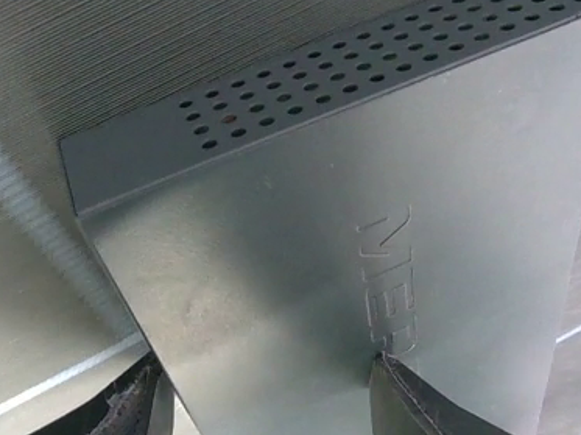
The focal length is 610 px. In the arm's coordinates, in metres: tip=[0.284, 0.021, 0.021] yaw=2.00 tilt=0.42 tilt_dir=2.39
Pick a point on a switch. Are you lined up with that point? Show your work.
Switch: at (377, 226)
Going straight down, the gripper lands at: (271, 366)
Gap right in the picture ≈ 0.017 m
Gap up in the picture ≈ 0.045 m
Picture right, in the arm's axes = (cos(yaw), sin(yaw)) = (cos(2.00), sin(2.00)) = (-0.416, 0.909)
Picture up, in the arm's axes = (-sin(yaw), cos(yaw)) = (-0.909, -0.416)
Move = gap right * picture right + gap up * picture up = 0.017 * (-0.416, 0.909) + 0.045 * (-0.909, -0.416) = (-0.048, -0.003) m
Goal = tip + move = (0.284, 0.021) + (-0.048, -0.003) = (0.236, 0.018) m
Length of the move = sqrt((-0.048)^2 + (-0.003)^2) = 0.048 m
Lined up (within 0.02 m)? 0.048 >= 0.02, so no
